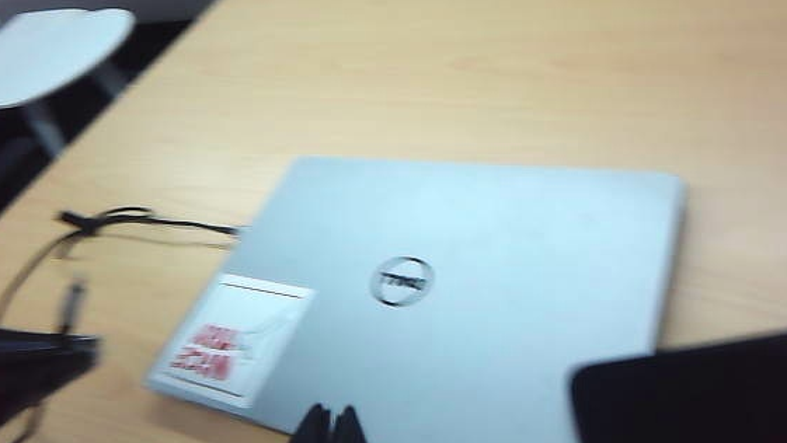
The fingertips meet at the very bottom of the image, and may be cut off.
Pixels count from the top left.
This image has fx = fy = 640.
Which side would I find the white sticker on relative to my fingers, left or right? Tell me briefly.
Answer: Left!
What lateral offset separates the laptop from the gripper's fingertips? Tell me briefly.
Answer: Roughly 1.1 inches right for the laptop.
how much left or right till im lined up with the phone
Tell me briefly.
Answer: My estimate is 6.2 inches right.
